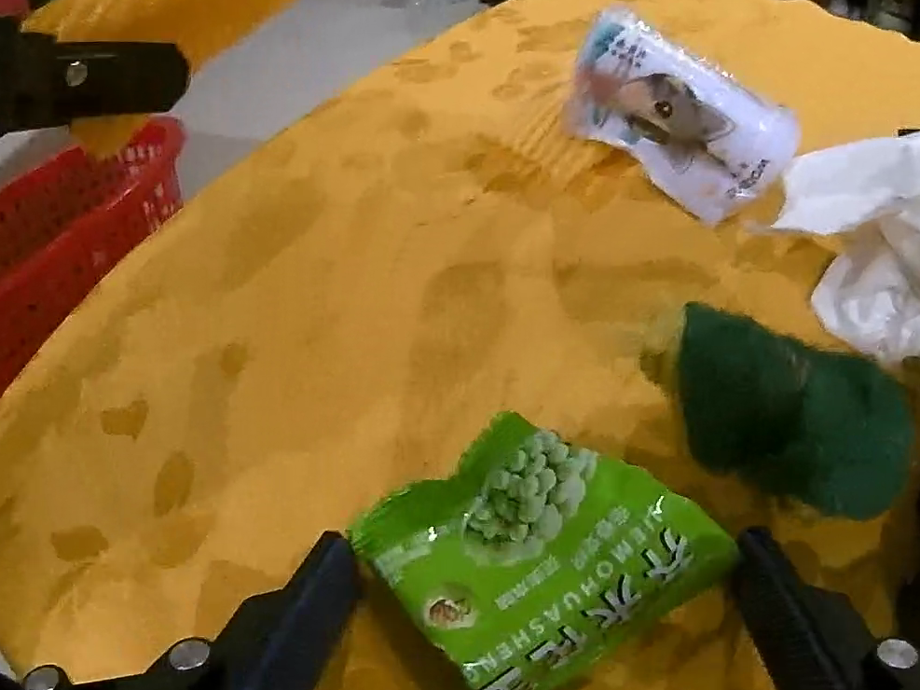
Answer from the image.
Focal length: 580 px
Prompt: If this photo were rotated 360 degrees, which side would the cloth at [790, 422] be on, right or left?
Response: right

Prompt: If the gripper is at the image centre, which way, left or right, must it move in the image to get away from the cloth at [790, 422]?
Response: left

